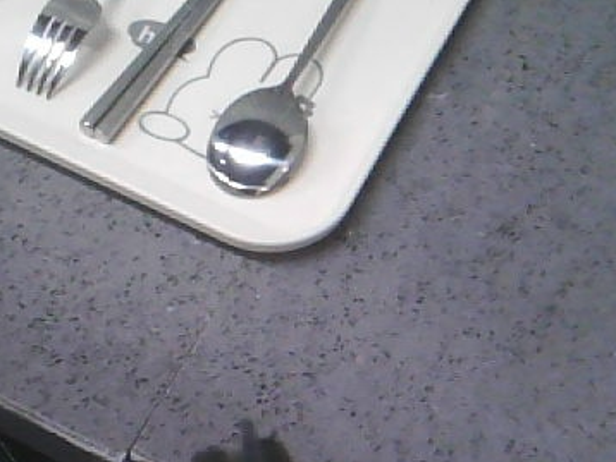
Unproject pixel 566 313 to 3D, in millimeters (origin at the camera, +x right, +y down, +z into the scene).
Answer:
(93, 30, 317)

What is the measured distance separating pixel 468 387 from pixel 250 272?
0.289 feet

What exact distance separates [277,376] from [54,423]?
7.8 cm

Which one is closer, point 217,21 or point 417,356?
point 417,356

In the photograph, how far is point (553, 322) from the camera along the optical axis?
0.315 meters

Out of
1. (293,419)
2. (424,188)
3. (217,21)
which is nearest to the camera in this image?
(293,419)

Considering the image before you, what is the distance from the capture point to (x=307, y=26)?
0.389 m

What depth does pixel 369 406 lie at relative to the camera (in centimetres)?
29.0

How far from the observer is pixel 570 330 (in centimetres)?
31.3

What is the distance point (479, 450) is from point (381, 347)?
4.7 cm

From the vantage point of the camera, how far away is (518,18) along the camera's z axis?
1.321ft

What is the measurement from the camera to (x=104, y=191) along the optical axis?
0.331m

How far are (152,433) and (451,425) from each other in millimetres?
101

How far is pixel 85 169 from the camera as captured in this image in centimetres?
33.0

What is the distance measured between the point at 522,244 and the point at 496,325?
3.8cm

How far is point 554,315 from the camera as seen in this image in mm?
316

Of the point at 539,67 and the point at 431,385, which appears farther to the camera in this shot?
the point at 539,67

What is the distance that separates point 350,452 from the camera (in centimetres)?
28.0

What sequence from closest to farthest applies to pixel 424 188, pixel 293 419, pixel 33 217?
pixel 293 419
pixel 33 217
pixel 424 188

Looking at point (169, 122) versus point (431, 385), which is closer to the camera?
point (431, 385)

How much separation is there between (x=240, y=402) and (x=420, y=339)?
69 millimetres

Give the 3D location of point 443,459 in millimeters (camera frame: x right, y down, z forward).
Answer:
(44, 76, 282)

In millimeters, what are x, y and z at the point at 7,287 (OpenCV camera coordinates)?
(-110, 21, 302)
